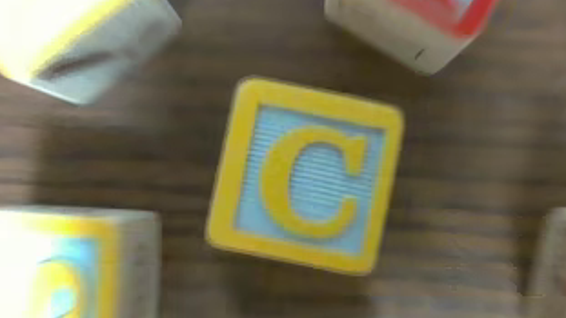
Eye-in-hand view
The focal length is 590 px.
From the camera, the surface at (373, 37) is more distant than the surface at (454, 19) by 2.2cm.
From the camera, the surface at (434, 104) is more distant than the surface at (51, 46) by 2.7cm.
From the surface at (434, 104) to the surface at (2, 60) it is 8.7cm.
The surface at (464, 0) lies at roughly 10.4cm from the camera.
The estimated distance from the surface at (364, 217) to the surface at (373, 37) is 4.3cm.
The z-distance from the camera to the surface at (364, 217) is 10.2cm.
